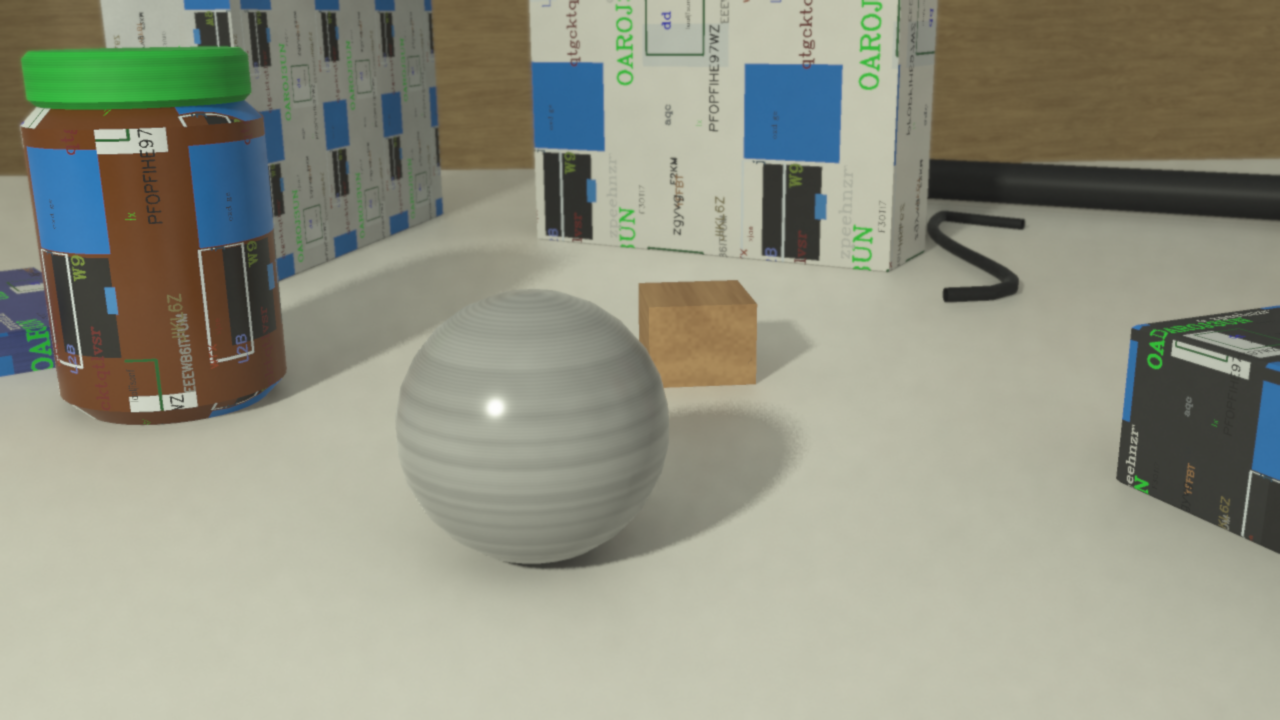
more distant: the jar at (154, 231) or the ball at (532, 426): jar
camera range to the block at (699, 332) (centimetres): 37.7
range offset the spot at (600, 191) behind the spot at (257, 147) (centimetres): 25.9
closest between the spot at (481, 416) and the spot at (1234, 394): spot at (481, 416)
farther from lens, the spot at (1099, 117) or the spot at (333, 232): spot at (1099, 117)
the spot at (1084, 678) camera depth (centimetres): 21.1
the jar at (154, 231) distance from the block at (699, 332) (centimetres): 16.0
